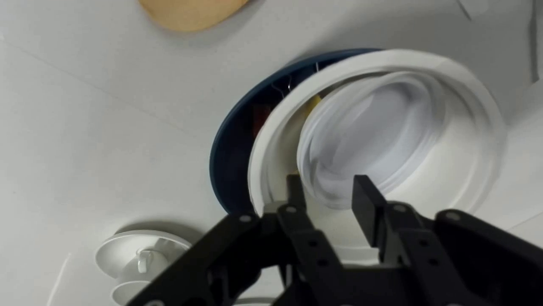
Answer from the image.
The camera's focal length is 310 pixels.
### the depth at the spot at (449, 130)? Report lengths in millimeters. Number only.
200

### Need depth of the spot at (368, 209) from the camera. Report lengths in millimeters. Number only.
144

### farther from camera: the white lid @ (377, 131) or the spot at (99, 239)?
spot at (99, 239)

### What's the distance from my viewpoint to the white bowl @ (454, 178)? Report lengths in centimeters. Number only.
20.9

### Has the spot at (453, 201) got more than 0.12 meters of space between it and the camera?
Yes.

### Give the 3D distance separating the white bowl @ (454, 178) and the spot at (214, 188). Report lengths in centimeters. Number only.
16.2

